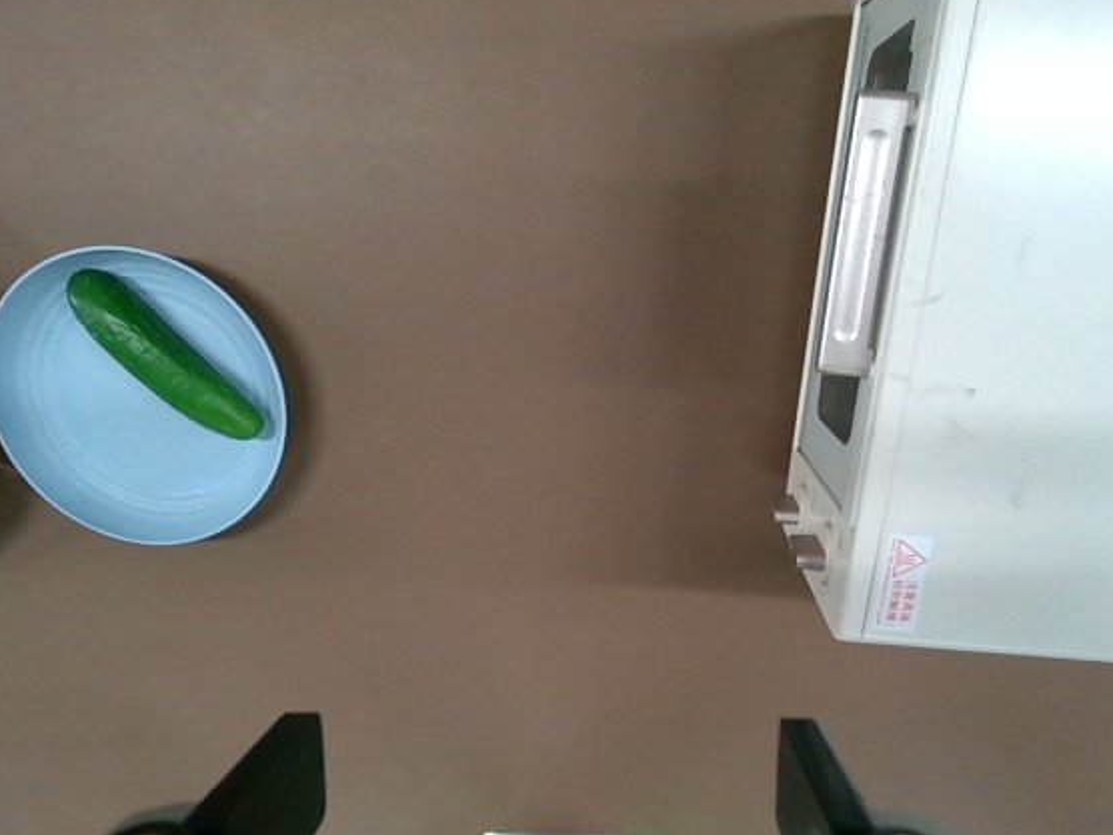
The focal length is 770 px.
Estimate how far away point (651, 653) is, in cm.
65.1
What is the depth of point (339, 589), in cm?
63.5
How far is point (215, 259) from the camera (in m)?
0.559
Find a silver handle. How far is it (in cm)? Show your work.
Pixel: (881, 113)
Opposite edges: (840, 373), (887, 92)
Size in pixels = √((887 − 840)² + (373 − 92)²) = 285 px
Actual size ≈ 13.2 cm
Depth = focal length × actual size / size in pixels = 770 × 13.2 / 285 = 35.7 cm
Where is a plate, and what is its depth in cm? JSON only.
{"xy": [135, 471], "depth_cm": 60.4}
